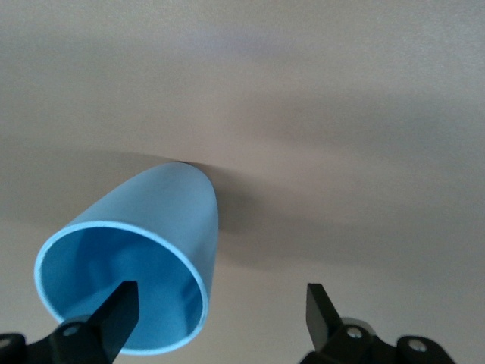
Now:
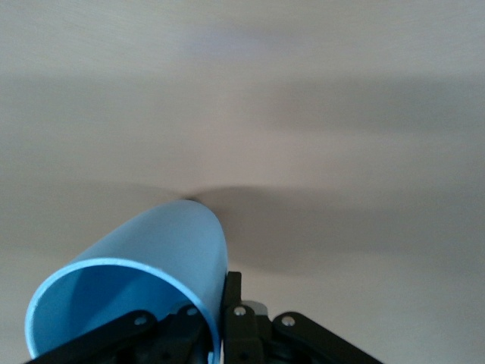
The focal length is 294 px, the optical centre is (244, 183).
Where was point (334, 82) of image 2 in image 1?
[239, 52]
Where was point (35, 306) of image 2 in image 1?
moved
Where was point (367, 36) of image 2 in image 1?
[273, 10]
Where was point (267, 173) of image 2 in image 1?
[171, 136]
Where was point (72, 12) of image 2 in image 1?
out of view
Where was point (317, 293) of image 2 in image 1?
[215, 264]
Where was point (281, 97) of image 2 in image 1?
[187, 59]
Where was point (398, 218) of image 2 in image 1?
[295, 199]
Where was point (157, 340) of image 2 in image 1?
on the gripper
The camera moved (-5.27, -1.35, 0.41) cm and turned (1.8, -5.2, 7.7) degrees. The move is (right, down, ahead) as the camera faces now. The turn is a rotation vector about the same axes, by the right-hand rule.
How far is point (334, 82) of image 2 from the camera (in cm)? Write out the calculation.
Match in image 1: (239, 52)
Lens distortion: small
Without the rotation = (239, 52) rotated by (-1.8, 5.2, -7.7) degrees = (249, 63)
Disparity in x = 249 - 334 = -85 px
Pixels from centre = 249 - 244 = 5 px
Depth = (focal length * move right - pixels from centre * move ahead) / disparity = (294 * (-5.27) - 5 * 0.41) / (-85) = (-1549.38 - 2.05) / (-85) = -1551.43 / (-85) = 18.3 cm
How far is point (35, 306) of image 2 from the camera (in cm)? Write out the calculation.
Match in image 1: it moved, so can't triangulate
Estimated depth ~ 11.6 cm
